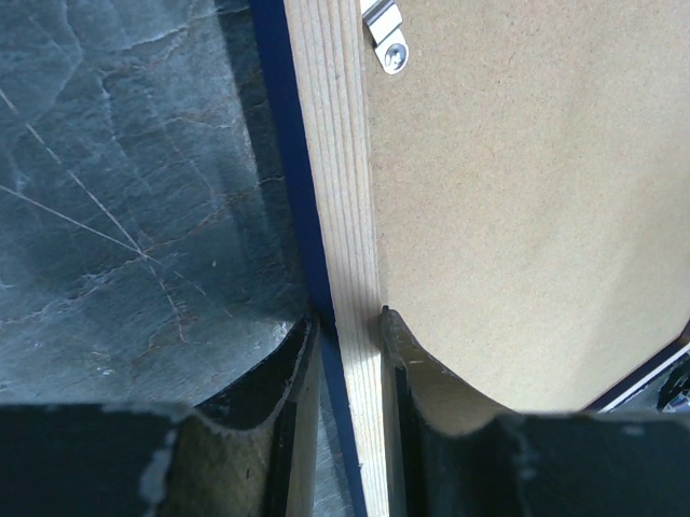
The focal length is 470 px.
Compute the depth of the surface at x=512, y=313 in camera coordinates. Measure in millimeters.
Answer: 203 mm.
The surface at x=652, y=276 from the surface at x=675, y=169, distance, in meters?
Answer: 0.086 m.
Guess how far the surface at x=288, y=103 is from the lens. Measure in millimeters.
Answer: 97 mm.
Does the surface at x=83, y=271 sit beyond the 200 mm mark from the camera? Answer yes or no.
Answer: No.
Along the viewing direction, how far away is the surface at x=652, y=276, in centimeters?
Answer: 27.1 cm.
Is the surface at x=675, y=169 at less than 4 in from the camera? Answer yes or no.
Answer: No.
